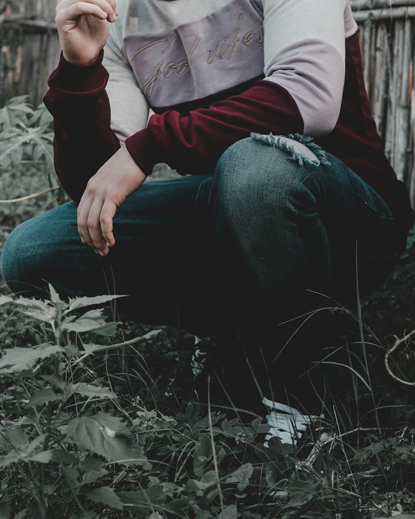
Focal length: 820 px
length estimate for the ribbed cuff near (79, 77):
0.10 metres
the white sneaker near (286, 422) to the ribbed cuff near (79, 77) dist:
0.66 metres
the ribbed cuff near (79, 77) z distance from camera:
1.38 metres
